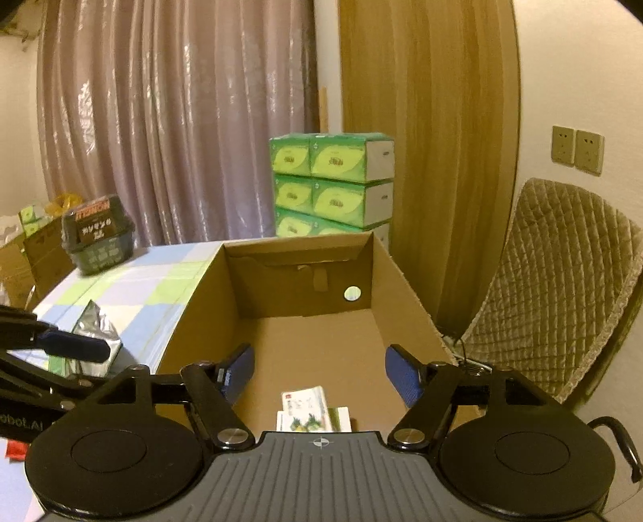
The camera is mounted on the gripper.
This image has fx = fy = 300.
[request] Depth of the point at (205, 169) from the viewer? Answer in a sentence.
[reply] I'd say 145.5cm.
[request] Tell me the distance from the camera to the point at (445, 86). Answer in a sentence.
[reply] It's about 58.5cm away.
[request] Give the depth of the point at (494, 172) relative to the camera. Tell me briefly.
[reply] Maybe 69.8cm.
[request] Camera-to-point at (249, 359) range? Answer in a sentence.
[reply] I'd say 11.9cm.
